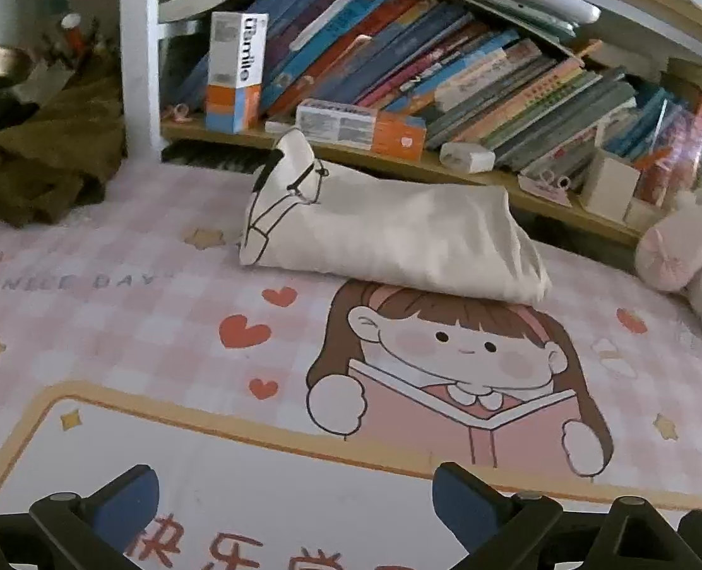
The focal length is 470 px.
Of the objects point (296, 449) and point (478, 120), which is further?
point (478, 120)

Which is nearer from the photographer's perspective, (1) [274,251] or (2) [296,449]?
(2) [296,449]

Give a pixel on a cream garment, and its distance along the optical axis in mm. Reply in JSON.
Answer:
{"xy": [397, 236], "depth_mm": 352}

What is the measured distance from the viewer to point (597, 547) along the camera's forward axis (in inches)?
2.59

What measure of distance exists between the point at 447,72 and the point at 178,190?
0.330 m

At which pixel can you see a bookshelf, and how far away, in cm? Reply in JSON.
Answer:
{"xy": [422, 72], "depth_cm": 51.0}

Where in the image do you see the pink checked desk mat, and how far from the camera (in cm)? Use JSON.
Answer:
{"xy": [75, 324], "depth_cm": 27.6}

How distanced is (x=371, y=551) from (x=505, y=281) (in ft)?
0.787

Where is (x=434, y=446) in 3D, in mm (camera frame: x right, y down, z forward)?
(47, 87, 245)

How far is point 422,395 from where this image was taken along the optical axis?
277 mm

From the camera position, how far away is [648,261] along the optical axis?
1.548 ft

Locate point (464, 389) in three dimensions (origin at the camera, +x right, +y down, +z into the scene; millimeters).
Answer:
(73, 64, 288)

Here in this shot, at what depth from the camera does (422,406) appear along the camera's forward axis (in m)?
0.269

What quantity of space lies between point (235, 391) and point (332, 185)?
23.5 centimetres

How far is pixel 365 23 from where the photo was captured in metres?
0.496

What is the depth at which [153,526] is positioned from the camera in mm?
177

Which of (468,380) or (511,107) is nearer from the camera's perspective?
(468,380)

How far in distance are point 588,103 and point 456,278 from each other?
1.105 ft

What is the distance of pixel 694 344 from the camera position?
0.399 m

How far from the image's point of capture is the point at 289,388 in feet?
0.864
